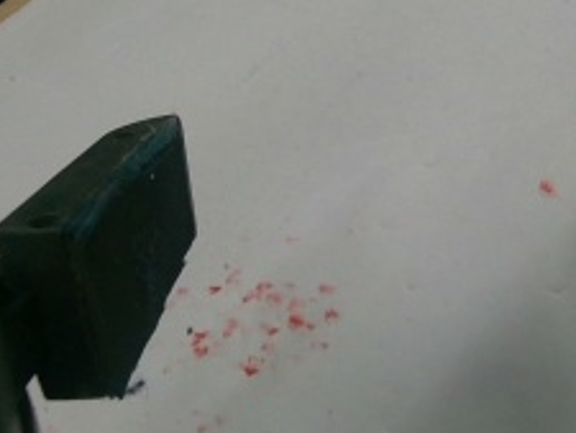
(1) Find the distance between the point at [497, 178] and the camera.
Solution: Its depth is about 149mm.
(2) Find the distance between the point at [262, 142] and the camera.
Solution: Its depth is about 202mm.
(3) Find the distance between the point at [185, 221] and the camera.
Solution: Its depth is about 107mm.
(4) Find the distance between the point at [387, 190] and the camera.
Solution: Its depth is about 165mm.
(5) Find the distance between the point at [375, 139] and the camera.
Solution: Its depth is about 178mm.
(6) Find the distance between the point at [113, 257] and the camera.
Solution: Its depth is about 80mm.
